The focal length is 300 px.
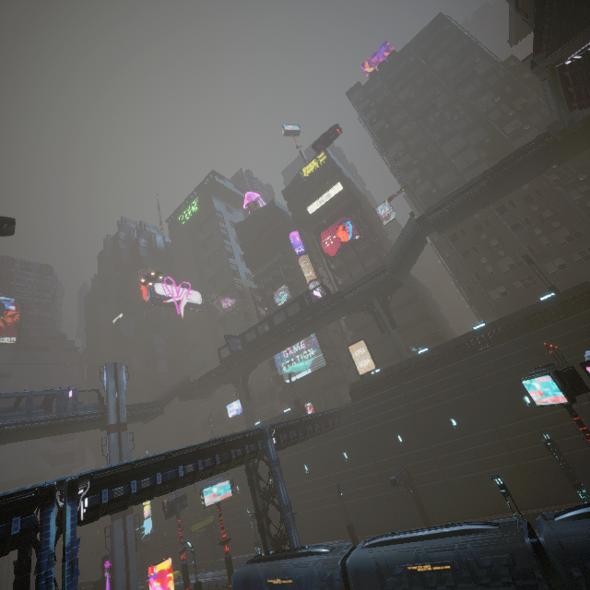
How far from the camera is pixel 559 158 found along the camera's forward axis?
2948cm

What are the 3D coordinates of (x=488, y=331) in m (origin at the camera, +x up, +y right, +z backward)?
(-3.37, 17.86, -27.28)

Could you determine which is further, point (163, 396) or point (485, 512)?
point (163, 396)

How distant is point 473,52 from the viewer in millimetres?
44219

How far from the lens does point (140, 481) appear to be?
1534 centimetres

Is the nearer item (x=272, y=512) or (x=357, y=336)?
(x=272, y=512)

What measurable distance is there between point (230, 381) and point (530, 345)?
41.1 metres

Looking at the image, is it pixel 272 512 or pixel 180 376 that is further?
pixel 180 376

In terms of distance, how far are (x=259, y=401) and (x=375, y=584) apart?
47.7m

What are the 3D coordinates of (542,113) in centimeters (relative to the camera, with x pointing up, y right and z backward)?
(2276, 3110, -3706)

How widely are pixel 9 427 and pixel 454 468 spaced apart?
44.0 meters

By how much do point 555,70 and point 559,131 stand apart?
5144 mm

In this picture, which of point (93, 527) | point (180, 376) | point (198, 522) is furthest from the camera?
point (180, 376)

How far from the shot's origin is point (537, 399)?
50.8 ft

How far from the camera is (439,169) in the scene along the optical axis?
141 ft

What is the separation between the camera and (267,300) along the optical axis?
59.1 metres

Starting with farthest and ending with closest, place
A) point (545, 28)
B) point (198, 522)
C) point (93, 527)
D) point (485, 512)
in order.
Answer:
point (93, 527), point (198, 522), point (485, 512), point (545, 28)

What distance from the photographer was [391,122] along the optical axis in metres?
49.5

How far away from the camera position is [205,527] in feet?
133

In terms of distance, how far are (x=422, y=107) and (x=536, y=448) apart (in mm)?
47878

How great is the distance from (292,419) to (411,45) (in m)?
61.5

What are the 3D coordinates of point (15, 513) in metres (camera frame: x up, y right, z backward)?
(-8.56, -10.98, -11.58)

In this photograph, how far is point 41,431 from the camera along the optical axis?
109 ft
